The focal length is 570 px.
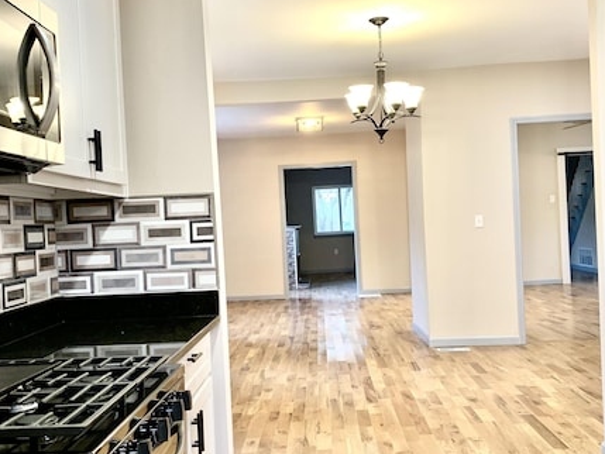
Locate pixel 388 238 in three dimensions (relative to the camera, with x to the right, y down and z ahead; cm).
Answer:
(129, 18, 854)

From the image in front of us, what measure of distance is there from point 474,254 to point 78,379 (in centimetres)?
423

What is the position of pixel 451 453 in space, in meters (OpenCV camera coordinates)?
(0.75, 1.14, 2.85)

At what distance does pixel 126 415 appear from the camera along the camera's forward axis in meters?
1.16

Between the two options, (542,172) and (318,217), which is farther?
(318,217)

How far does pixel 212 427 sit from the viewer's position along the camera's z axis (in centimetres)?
212

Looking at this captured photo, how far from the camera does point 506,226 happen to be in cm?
506

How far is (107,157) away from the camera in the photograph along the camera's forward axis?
6.77 feet

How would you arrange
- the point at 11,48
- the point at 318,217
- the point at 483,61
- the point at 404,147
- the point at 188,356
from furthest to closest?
the point at 318,217, the point at 404,147, the point at 483,61, the point at 188,356, the point at 11,48

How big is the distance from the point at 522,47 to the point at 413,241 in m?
2.05

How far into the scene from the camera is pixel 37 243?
7.20 feet

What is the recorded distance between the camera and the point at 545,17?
3816 mm

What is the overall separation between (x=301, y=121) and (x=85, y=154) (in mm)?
4646

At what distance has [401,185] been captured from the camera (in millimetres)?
8490

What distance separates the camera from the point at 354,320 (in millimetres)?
6664

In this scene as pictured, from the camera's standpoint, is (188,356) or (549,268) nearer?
(188,356)

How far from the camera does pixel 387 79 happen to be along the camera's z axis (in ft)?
17.0

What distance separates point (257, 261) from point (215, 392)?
20.8ft

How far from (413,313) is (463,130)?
79.1 inches

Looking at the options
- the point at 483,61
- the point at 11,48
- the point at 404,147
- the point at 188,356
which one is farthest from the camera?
the point at 404,147

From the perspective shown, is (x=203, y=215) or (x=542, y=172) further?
(x=542, y=172)

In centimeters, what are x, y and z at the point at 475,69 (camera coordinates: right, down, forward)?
(153, -138, 504)

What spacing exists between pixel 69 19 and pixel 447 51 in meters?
3.39
